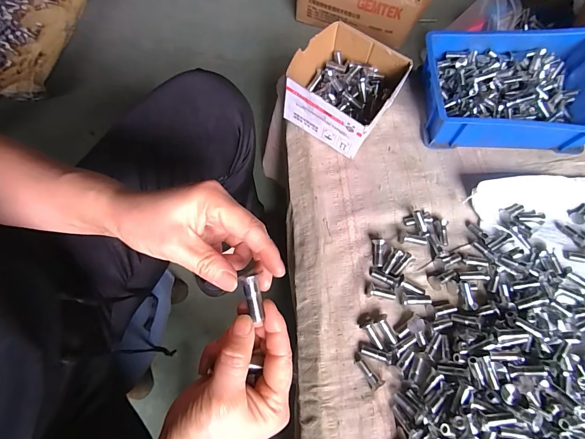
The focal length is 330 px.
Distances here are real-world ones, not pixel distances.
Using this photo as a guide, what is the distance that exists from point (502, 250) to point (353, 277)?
0.703ft

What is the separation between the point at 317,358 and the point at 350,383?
4.6 centimetres

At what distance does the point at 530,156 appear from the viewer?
50.6 centimetres

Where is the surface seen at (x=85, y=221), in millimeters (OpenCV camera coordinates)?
(-155, 1, 255)

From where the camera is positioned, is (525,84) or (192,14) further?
(192,14)

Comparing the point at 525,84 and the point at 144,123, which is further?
the point at 525,84

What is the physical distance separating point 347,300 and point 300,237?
0.344ft

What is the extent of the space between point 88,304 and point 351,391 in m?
0.304

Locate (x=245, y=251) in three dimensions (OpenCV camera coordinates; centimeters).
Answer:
(-3.8, 2.6, 27.3)

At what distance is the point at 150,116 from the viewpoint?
0.388 m

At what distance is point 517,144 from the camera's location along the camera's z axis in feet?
1.623

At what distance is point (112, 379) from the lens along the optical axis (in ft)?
1.328

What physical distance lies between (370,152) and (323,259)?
0.611 ft

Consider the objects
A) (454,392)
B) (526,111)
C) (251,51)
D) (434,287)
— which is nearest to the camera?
(454,392)

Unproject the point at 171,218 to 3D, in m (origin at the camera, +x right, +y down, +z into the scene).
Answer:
(-0.082, -0.001, 0.229)

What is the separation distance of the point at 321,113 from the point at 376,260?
0.211 m

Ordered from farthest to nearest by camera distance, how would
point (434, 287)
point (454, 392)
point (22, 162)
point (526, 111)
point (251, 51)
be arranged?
point (251, 51), point (526, 111), point (434, 287), point (454, 392), point (22, 162)

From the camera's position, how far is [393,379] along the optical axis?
0.386m

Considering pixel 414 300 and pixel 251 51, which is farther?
pixel 251 51

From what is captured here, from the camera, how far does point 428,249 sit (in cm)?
44.7

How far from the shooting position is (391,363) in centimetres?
38.3

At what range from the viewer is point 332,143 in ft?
1.594

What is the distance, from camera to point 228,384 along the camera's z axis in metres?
0.218
